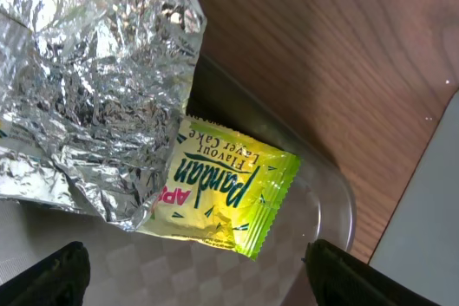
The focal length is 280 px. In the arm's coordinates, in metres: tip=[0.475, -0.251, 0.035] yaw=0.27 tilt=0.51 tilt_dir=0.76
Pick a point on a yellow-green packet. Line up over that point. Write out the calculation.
Yellow-green packet: at (231, 173)
Spot straight below the gripper: (168, 228)
Error right in the picture ~ 0.029 m
Error up in the picture ~ 0.020 m
Picture right, in the arm's axes = (cos(yaw), sin(yaw)) = (cos(0.27), sin(0.27)) = (0.964, 0.267)
Picture up, in the arm's axes = (-sin(yaw), cos(yaw)) = (-0.267, 0.964)
Move = error right * picture right + error up * picture up = 0.029 * (0.964, 0.267) + 0.020 * (-0.267, 0.964) = (0.023, 0.027) m
Goal = tip + move = (0.475, -0.251) + (0.023, 0.027) = (0.498, -0.224) m
Length of the move = sqrt(0.023**2 + 0.027**2) = 0.035 m
Already lined up (within 0.02 m)? 0.035 >= 0.02, so no
